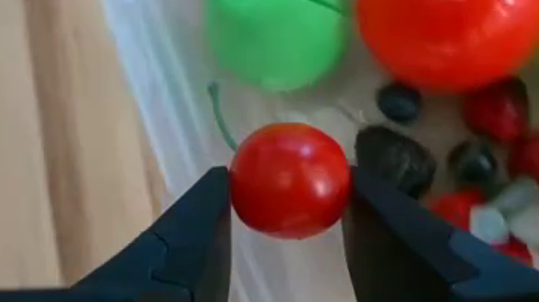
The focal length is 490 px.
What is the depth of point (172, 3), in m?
0.203
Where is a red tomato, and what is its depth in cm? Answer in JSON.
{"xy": [289, 165], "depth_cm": 9.3}
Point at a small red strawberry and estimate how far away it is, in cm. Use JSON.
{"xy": [494, 104], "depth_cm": 16.0}
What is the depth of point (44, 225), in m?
0.199
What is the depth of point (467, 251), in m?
0.067
